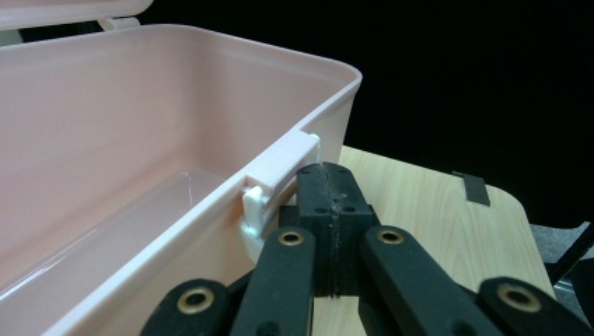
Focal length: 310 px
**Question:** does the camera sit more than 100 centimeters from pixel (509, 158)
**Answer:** no

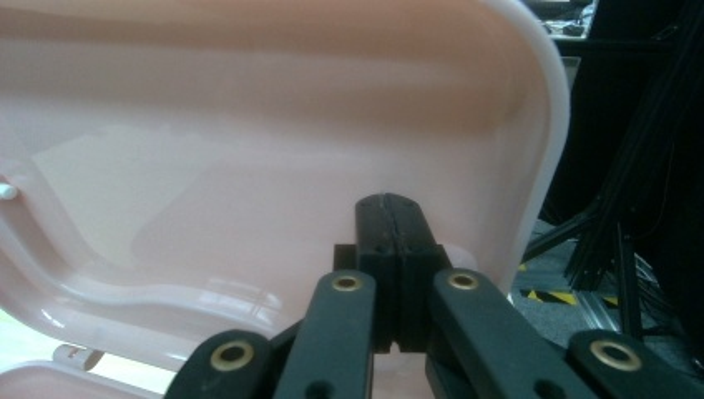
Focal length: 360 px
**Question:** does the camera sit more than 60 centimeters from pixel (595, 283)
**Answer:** yes

